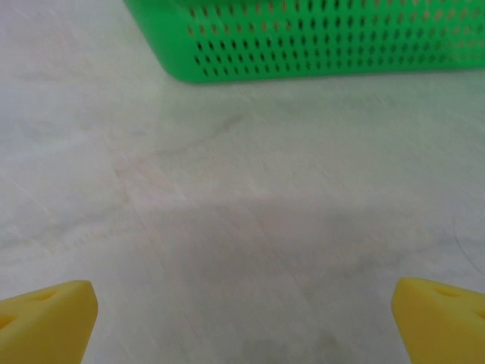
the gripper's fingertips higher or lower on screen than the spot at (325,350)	higher
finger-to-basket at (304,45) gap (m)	0.17
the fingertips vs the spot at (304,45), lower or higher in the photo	lower
